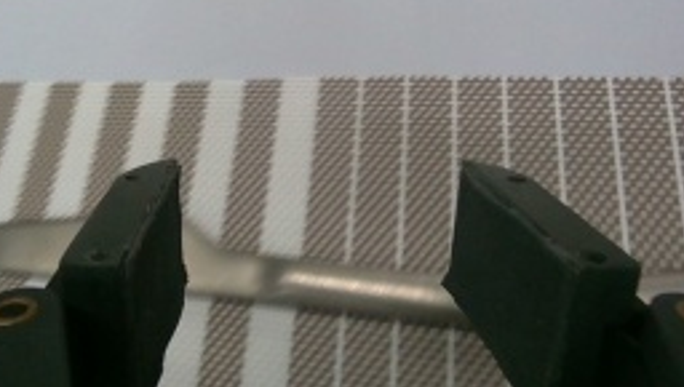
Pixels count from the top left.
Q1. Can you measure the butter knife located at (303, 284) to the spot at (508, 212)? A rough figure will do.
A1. Straight line: 8cm.

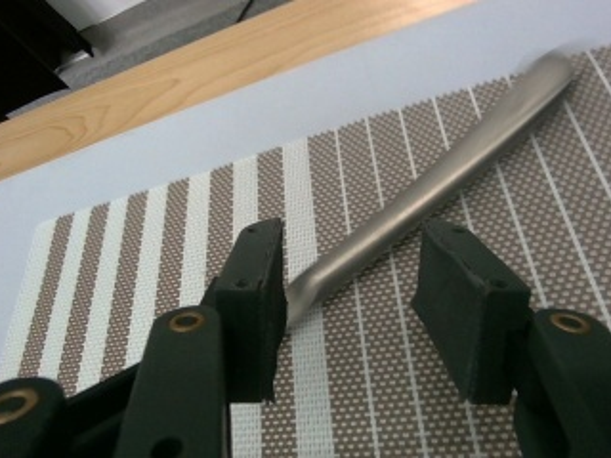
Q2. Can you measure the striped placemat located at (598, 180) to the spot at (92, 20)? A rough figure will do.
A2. Straight line: 198cm.

